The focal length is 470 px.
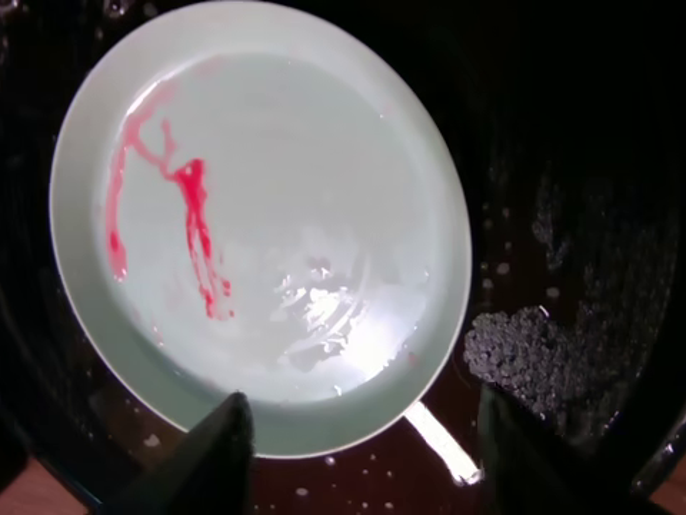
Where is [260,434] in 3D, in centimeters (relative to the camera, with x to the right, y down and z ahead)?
(-3.7, 8.1, 21.4)

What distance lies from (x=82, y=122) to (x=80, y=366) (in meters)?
0.13

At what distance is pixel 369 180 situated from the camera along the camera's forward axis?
0.18m

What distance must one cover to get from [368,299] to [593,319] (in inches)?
3.40

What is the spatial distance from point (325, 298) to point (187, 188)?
78mm

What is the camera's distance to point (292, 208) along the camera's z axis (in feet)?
0.63

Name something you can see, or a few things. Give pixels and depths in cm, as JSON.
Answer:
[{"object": "wet tray", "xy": [615, 215], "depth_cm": 16.1}, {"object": "plate", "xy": [257, 215], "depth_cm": 19.9}]

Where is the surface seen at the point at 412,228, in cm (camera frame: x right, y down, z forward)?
(2.7, -1.1, 17.8)

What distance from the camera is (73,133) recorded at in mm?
199

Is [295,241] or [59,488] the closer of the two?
[295,241]

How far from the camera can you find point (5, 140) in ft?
0.76

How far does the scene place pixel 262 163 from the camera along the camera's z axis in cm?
19.2

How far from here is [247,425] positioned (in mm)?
96

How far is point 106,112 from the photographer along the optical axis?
0.20 m

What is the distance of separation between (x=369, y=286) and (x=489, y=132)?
0.246ft

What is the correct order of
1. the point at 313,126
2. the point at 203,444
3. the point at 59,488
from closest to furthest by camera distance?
the point at 203,444 → the point at 313,126 → the point at 59,488

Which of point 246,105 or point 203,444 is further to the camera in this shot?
point 246,105

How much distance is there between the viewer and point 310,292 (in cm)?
19.9
